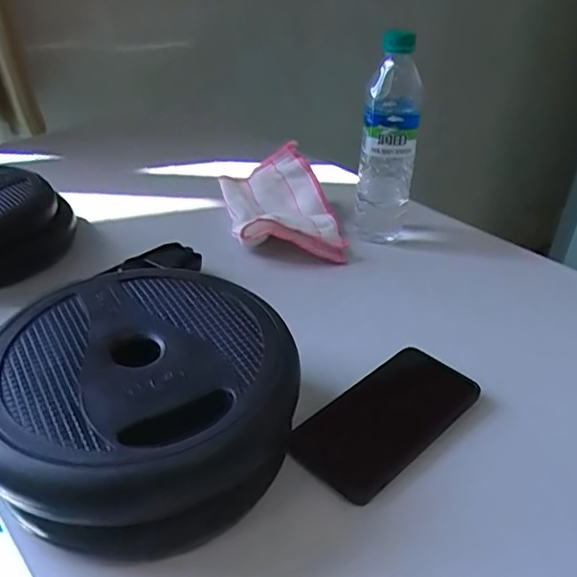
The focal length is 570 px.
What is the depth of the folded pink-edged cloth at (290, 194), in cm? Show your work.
Edge pixels: (284, 144), (342, 264)
True size parallel to the image plane ≈ 15.7 cm
Size in the image = sqrt((342 - 284)^2 + (264 - 144)^2) = 133 px
Distance = focal length * true size / size in the image = 570 * 15.7 / 133 = 67.3 cm
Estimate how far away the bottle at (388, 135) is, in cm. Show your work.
Edge pixels: (402, 29), (375, 242)
True size parallel to the image plane ≈ 23.5 cm
Size in the image = sqrt((402 - 375)^2 + (242 - 29)^2) = 215 px
Distance = focal length * true size / size in the image = 570 * 23.5 / 215 = 62.3 cm
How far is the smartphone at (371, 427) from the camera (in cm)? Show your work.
Edge pixels: (318, 479), (442, 363)
True size parallel to the image plane ≈ 12.9 cm
Size in the image = sqrt((442 - 318)^2 + (479 - 363)^2) = 170 px
Distance = focal length * true size / size in the image = 570 * 12.9 / 170 = 43.3 cm
